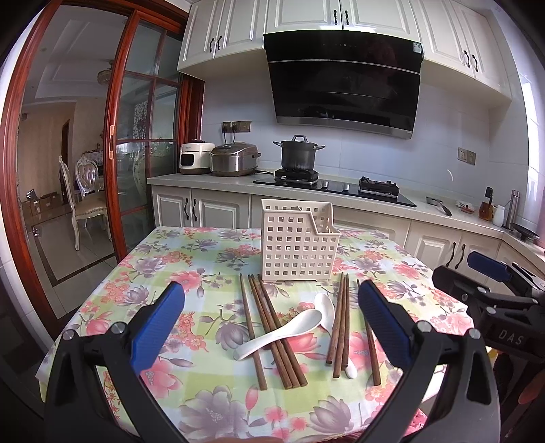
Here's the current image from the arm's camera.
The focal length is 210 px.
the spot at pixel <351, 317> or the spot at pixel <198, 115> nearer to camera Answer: The spot at pixel <351, 317>.
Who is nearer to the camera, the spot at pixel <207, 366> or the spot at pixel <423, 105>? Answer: The spot at pixel <207, 366>.
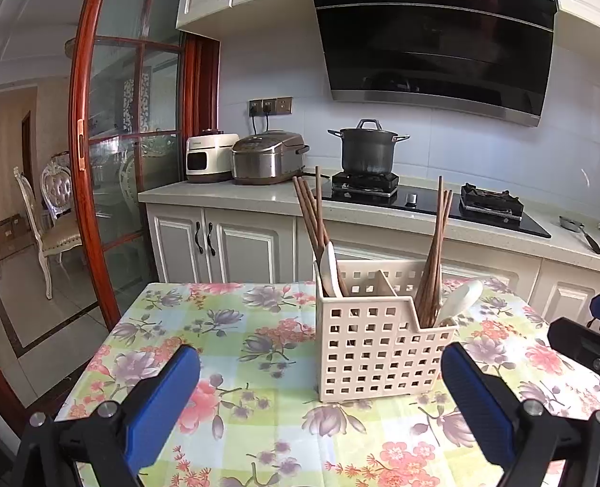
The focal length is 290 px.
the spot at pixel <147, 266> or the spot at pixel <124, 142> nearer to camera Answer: The spot at pixel <124, 142>.
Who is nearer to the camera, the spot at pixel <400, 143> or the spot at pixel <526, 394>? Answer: The spot at pixel <526, 394>.
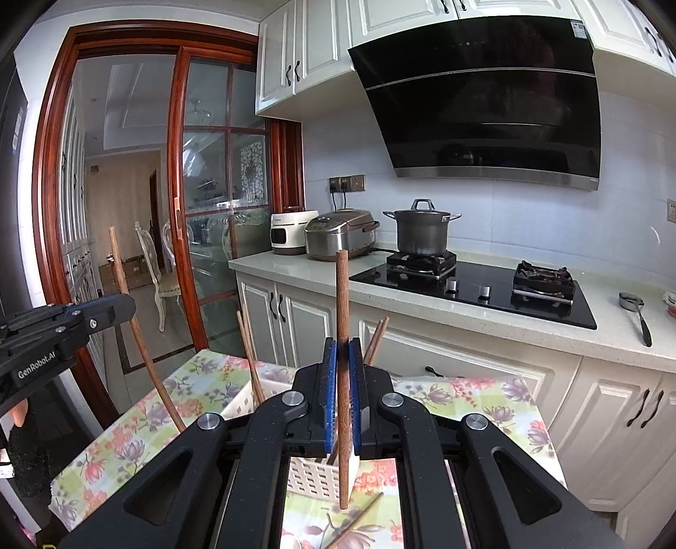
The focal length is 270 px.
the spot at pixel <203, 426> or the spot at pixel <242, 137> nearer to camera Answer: The spot at pixel <203, 426>.
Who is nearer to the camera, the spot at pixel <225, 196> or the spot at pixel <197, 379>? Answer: The spot at pixel <197, 379>.
